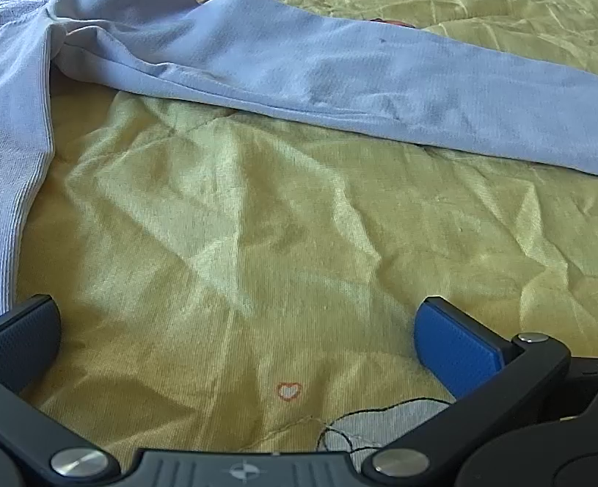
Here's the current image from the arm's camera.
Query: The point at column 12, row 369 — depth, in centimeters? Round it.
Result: 11
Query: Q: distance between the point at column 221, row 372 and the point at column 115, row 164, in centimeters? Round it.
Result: 10
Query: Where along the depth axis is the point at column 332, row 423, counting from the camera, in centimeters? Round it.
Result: 14
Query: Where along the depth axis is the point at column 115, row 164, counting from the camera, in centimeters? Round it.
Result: 20
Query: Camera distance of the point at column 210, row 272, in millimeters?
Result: 173
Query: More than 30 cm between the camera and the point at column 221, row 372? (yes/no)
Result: No.
